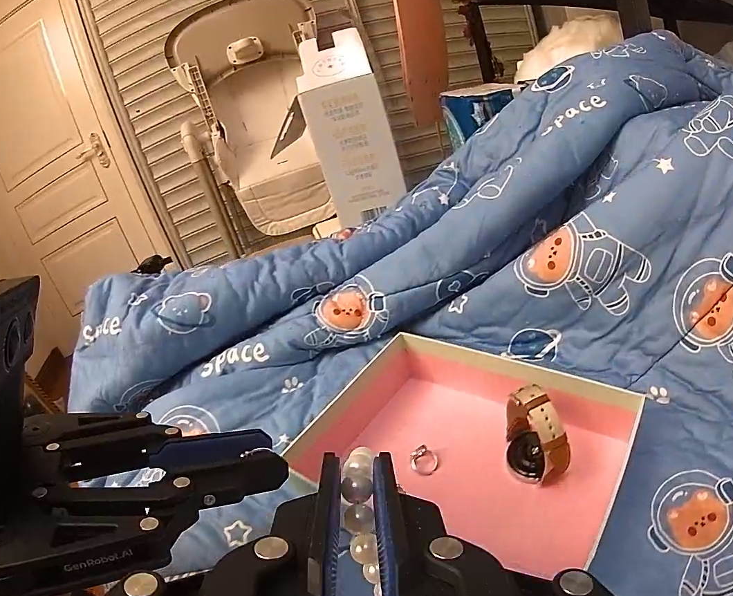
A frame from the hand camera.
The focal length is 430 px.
In this image, which is closer: the spot at 66,174 or the spot at 621,309? Answer in a sentence.
Answer:
Between the spot at 66,174 and the spot at 621,309, the one closer to the camera is the spot at 621,309.
Which is farther away in this picture, the spot at 706,365 or the spot at 418,296? Answer in a sentence.
Answer:
Between the spot at 706,365 and the spot at 418,296, the object deeper in the scene is the spot at 418,296.
Where along the depth axis is the spot at 463,150, counting from the camera in centimetres? Answer in a sentence.
Answer:
The camera sees the spot at 463,150 at a depth of 46.3 cm.
